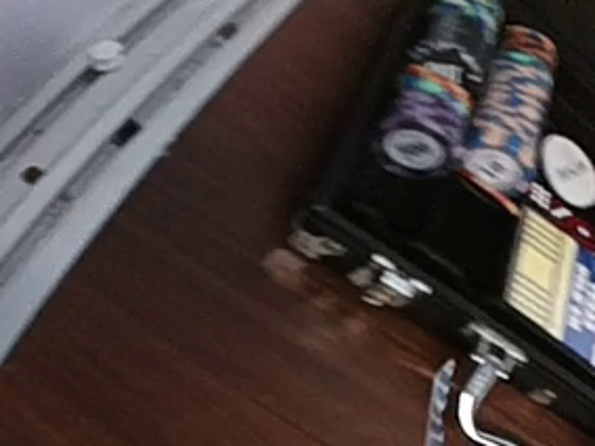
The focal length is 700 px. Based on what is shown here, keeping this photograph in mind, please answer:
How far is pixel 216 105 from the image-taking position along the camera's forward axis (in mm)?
311

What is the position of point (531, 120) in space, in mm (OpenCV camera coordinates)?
(116, -54, 341)

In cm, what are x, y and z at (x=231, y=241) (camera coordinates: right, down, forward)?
(-2.7, 0.7, 28.5)

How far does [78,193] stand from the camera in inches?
10.96

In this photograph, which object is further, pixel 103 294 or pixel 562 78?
pixel 562 78

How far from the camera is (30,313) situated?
0.780 feet

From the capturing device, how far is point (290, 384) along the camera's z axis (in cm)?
26.9

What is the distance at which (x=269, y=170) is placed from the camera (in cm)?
30.8

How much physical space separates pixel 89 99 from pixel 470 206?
191mm

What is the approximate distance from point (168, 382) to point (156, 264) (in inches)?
1.79

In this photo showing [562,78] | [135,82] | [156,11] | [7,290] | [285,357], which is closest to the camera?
[7,290]

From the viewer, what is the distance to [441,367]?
0.306 metres

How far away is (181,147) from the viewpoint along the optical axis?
29.3 cm

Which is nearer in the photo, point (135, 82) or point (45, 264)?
point (45, 264)

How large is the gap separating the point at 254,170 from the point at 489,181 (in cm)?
10.9

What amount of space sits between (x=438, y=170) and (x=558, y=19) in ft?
0.503

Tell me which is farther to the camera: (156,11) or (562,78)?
(562,78)

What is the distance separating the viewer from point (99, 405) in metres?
0.233

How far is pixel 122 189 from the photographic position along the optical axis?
27.4 cm

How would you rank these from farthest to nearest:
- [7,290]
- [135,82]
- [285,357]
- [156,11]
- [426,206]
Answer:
[156,11] > [135,82] > [426,206] > [285,357] > [7,290]

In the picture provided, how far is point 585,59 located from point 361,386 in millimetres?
257

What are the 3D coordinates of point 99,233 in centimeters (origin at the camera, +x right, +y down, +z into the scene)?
(-7.5, 0.2, 26.0)

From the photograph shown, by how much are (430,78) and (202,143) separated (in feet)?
0.365
